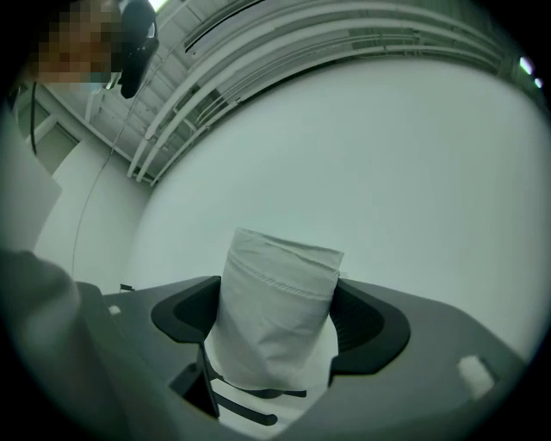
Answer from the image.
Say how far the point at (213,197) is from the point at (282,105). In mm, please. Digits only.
541
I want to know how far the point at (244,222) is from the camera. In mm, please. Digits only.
279
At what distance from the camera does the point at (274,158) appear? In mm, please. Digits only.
330
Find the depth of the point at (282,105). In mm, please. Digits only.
509
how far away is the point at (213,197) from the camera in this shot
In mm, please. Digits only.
398
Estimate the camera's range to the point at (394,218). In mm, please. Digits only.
148
